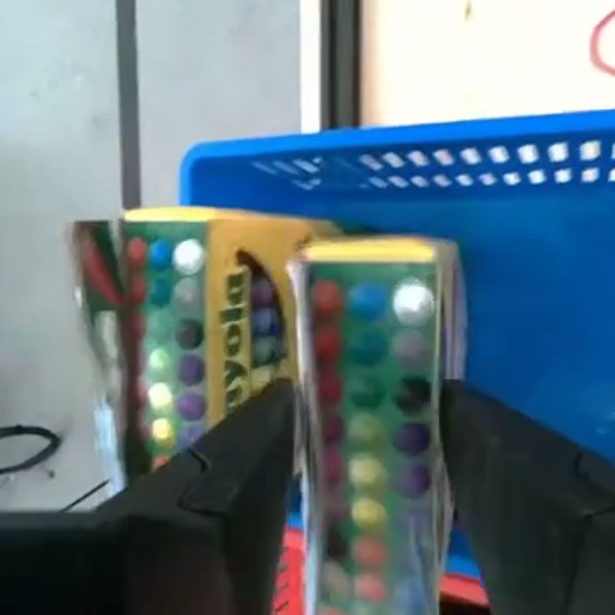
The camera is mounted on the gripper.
Prompt: Compute the depth of the smaller crayon box near x=378, y=291 in camera coordinates. Use centimeters.
Response: Close to 9.9 centimeters.

Prompt: How far do you have to raise or lower the gripper, in its own frame, to point straight at the smaller crayon box near x=378, y=291 in centimeters?
Response: 2.5 centimeters up.

